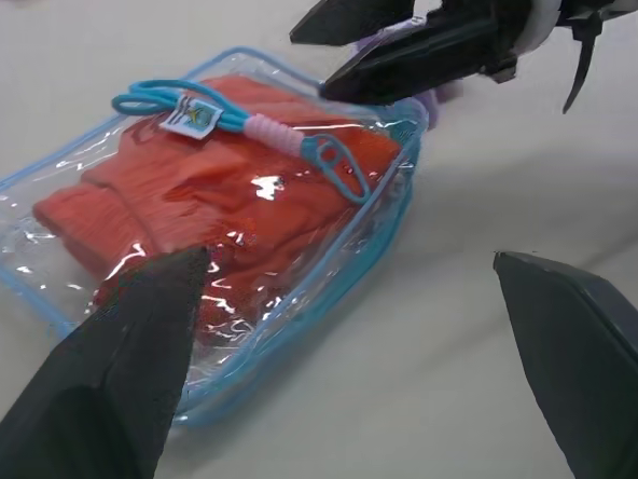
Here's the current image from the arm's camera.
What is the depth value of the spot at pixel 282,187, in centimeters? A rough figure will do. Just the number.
21

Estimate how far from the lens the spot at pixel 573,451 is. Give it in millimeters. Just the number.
70

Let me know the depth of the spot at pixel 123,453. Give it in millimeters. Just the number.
63

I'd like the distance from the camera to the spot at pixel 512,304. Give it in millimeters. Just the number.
94

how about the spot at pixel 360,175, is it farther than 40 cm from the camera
No

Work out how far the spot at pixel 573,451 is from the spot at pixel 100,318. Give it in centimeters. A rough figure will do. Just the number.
8

